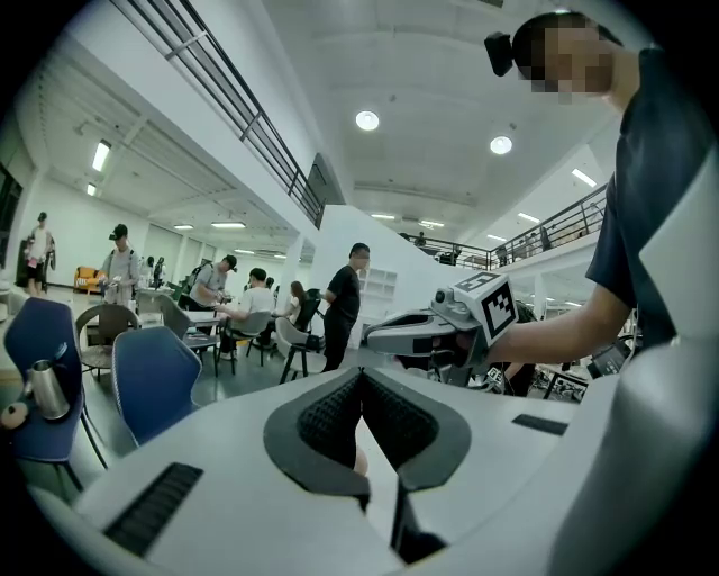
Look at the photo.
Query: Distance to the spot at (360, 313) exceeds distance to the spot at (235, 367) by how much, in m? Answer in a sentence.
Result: The gap is 2.6 m.
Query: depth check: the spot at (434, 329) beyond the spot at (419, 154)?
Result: no
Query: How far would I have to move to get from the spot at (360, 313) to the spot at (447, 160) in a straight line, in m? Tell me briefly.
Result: About 5.9 m apart.
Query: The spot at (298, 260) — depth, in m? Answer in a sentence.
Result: It's about 4.1 m away.
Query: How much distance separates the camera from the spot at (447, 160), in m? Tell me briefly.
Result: Depth: 4.8 m.
